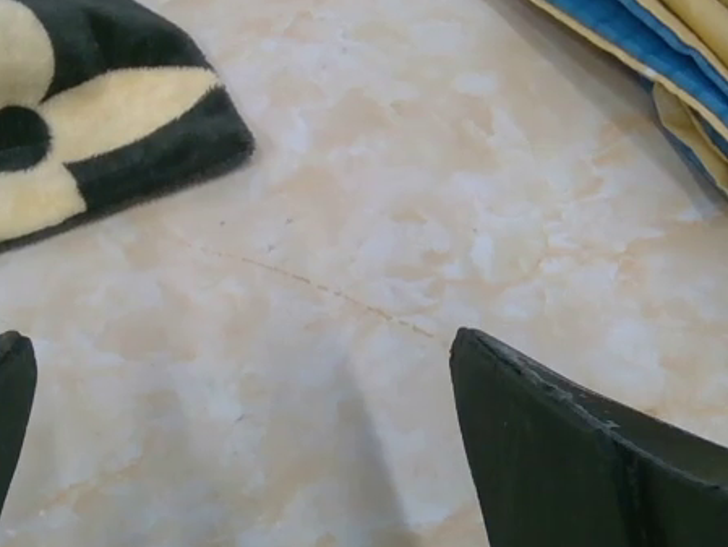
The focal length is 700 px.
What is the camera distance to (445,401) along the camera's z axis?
0.221m

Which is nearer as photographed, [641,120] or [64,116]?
[64,116]

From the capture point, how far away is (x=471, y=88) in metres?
0.288

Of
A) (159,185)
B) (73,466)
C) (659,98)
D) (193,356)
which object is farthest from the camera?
(659,98)

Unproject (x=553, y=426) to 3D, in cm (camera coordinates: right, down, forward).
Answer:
(2.7, 2.2, 10.5)

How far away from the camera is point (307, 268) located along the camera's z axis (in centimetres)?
24.1

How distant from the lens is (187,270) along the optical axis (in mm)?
237

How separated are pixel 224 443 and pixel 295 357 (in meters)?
0.035

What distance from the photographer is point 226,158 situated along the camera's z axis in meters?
0.254

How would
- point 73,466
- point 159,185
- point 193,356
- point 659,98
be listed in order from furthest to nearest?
point 659,98, point 159,185, point 193,356, point 73,466

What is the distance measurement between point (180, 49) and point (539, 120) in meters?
0.144

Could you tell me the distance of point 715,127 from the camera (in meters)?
0.252

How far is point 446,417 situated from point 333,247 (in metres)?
0.069

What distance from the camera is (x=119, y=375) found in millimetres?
216

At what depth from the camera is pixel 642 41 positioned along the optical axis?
0.877 ft

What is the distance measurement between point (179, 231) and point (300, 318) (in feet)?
0.182

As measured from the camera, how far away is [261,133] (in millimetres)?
269

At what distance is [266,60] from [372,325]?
0.127 metres

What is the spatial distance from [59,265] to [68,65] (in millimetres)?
76

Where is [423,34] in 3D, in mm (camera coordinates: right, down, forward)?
(25, -102, 302)

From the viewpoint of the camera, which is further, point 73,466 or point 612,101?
point 612,101

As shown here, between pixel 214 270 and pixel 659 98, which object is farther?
pixel 659 98

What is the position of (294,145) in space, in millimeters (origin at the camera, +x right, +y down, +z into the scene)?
(-27, -49, 267)
